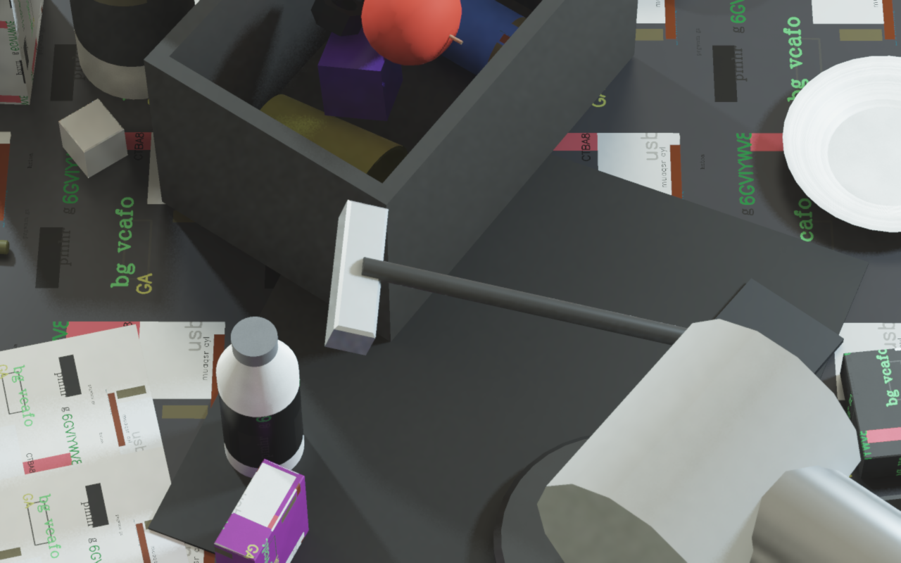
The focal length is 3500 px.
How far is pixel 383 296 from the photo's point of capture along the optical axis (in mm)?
2364

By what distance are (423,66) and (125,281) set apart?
0.27m

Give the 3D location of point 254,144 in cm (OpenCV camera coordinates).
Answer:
(-13.0, -9.1, 231.8)

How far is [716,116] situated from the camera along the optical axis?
251.2 cm

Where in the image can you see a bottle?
(260, 398)

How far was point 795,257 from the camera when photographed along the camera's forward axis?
244.4cm

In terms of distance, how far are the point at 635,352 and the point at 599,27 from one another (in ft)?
0.76

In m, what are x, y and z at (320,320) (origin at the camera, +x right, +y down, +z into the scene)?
(-0.090, 0.027, 2.417)

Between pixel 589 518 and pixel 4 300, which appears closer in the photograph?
pixel 589 518

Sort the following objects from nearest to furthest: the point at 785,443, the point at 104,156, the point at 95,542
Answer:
the point at 785,443
the point at 95,542
the point at 104,156

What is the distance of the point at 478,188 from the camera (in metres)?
2.40

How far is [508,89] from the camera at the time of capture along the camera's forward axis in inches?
92.47

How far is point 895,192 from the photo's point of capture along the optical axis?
2472 mm

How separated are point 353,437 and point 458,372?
0.09m

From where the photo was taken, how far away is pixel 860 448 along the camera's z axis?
234.1cm

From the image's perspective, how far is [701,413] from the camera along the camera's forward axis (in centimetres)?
167.8

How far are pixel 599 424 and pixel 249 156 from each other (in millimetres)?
299

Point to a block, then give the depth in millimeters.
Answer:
(93, 138), 2462 millimeters

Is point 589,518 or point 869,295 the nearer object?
point 589,518
